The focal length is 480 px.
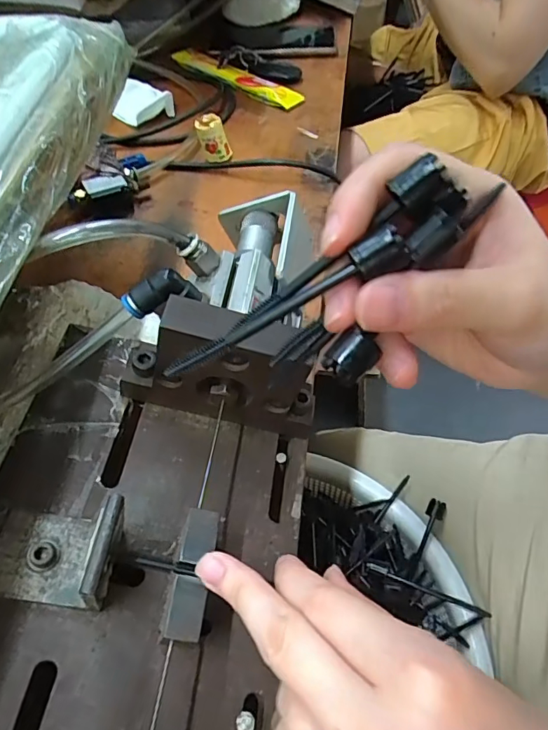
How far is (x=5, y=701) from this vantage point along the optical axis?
0.18 m

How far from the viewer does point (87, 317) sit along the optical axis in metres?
0.30

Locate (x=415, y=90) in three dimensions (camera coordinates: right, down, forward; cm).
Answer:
(26.0, -50.6, 88.7)

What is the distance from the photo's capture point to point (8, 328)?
29.2cm

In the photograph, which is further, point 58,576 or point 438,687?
point 58,576

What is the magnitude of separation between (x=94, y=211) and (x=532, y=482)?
44.6 centimetres

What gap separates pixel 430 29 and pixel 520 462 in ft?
2.64

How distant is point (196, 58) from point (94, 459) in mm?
568

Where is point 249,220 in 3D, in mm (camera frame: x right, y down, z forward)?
(-16, -93, 309)

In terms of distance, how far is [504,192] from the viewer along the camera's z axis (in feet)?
0.54

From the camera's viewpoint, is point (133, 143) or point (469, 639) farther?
point (133, 143)

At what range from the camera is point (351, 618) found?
149 mm

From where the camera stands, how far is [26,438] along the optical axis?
0.24 metres

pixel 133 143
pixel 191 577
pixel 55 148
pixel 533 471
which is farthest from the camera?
pixel 133 143

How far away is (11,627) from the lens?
19.3 cm

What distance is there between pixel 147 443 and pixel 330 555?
19.7 centimetres

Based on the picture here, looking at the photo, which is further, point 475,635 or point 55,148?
point 475,635

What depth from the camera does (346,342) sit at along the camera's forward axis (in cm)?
15.7

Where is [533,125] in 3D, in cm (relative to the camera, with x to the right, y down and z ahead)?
(36.9, -34.1, 68.4)

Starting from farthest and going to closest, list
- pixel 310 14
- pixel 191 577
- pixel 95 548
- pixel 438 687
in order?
pixel 310 14 > pixel 191 577 > pixel 95 548 > pixel 438 687

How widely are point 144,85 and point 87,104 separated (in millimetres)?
330

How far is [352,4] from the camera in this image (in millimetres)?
693
